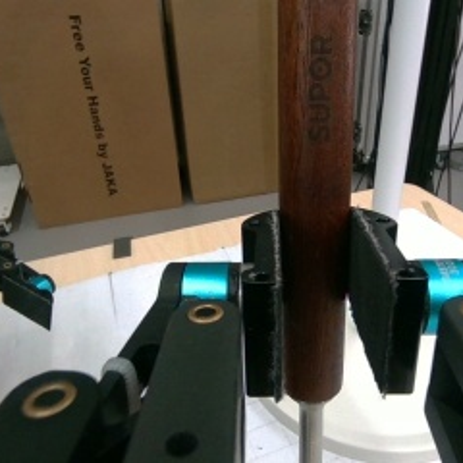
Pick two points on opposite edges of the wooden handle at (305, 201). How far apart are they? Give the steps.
Physical span ~ 1.6 cm
Opposite edges: (280, 201), (348, 201)
Apparent span = 348 - 280 = 68 px
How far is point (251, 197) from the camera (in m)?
2.147
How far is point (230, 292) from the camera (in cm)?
8.5
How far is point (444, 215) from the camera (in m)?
0.575
